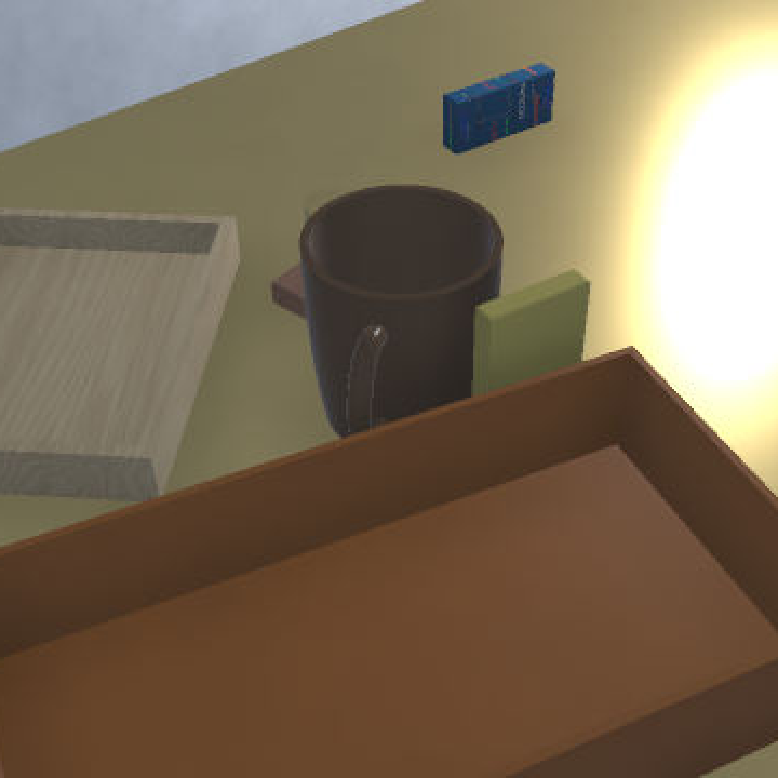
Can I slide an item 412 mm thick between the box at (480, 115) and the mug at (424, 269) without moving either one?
No.
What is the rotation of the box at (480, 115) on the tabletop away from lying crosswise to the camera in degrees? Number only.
33
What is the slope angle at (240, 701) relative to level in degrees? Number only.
0
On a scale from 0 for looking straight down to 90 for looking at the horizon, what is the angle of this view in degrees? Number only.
49
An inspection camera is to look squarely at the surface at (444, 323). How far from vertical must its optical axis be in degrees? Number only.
89
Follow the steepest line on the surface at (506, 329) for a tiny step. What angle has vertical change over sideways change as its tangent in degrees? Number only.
89
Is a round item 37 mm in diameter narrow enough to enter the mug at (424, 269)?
Yes.
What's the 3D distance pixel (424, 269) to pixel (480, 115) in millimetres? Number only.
210
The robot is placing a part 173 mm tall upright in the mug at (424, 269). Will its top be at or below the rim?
No.
